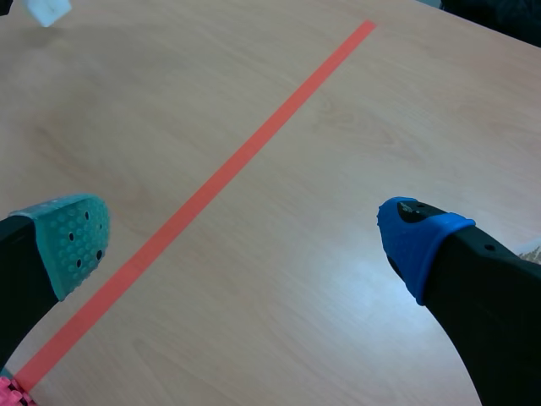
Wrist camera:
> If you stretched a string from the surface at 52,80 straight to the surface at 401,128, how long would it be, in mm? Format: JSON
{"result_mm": 452}
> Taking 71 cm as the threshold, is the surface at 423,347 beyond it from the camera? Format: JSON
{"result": false}
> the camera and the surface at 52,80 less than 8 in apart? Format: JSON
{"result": false}
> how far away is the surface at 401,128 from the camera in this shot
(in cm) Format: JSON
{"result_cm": 40.3}
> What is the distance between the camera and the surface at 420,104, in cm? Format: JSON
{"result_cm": 42.3}
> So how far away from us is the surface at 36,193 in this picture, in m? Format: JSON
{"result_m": 0.351}
